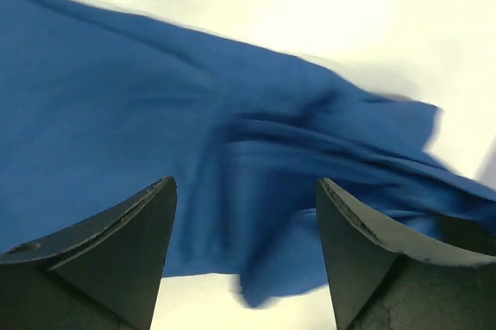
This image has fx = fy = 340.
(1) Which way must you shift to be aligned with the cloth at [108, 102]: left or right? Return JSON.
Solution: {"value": "left"}
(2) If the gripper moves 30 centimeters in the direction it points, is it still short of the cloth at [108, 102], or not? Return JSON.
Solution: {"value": false}
